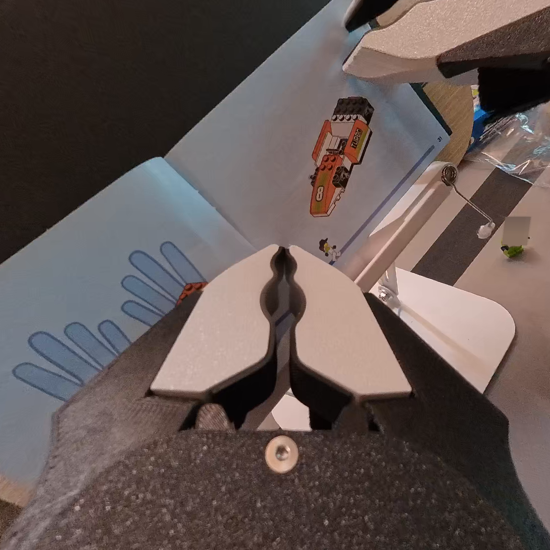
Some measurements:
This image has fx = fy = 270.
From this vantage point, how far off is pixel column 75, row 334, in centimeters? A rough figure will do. 12
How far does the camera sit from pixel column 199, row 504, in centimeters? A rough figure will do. 4
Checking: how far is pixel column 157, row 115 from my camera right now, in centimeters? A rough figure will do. 11
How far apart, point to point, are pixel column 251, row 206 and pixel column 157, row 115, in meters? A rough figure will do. 0.05
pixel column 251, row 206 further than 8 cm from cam yep
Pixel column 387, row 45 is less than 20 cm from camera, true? yep
